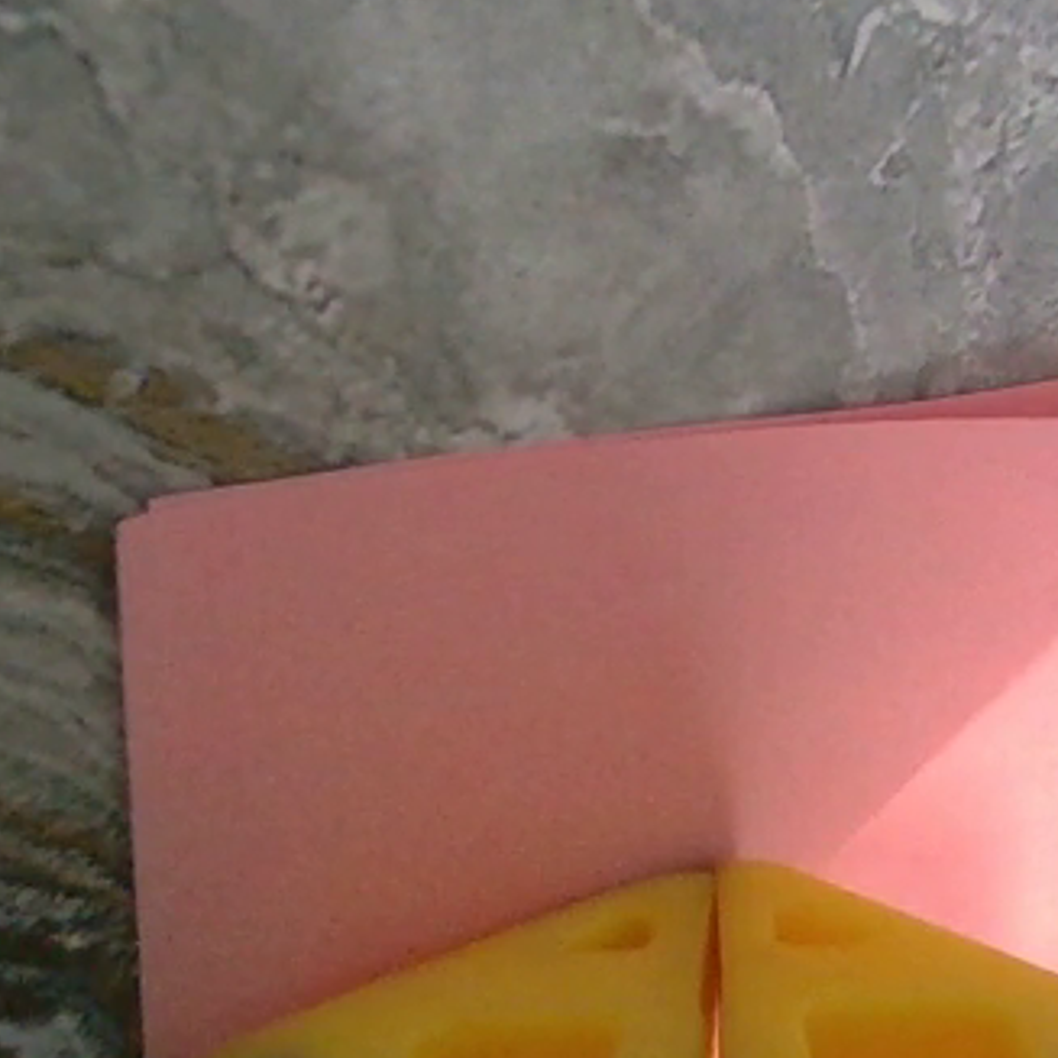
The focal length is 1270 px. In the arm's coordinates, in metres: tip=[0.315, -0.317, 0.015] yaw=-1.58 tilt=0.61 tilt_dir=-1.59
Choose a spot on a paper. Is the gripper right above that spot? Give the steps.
Paper: at (949, 655)
Spot straight below the gripper: (697, 929)
Offset right in the picture ~ 0.020 m
Offset up in the picture ~ 0.019 m
Picture right, in the arm's axes = (cos(yaw), sin(yaw)) = (cos(-1.58), sin(-1.58)) = (-0.009, -1.000)
Picture up, in the arm's axes = (-sin(yaw), cos(yaw)) = (1.000, -0.009)
Move = offset right * picture right + offset up * picture up = 0.020 * (-0.009, -1.000) + 0.019 * (1.000, -0.009) = (0.019, -0.020) m
Target = tip + move = (0.315, -0.317) + (0.019, -0.020) = (0.334, -0.337) m
Distance to move = sqrt(0.019**2 + (-0.020)**2) = 0.028 m
Lined up (within 0.02 m)? 0.028 >= 0.02, so no
